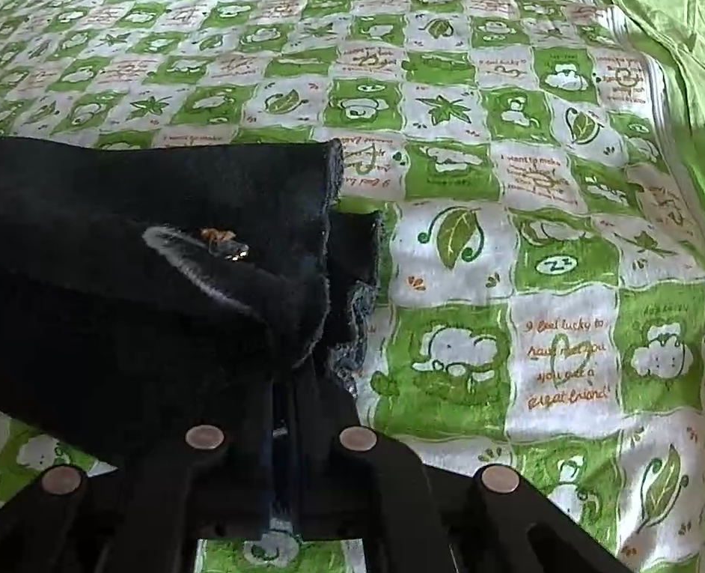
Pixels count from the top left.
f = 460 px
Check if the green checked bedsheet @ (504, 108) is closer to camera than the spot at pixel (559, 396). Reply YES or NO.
NO.
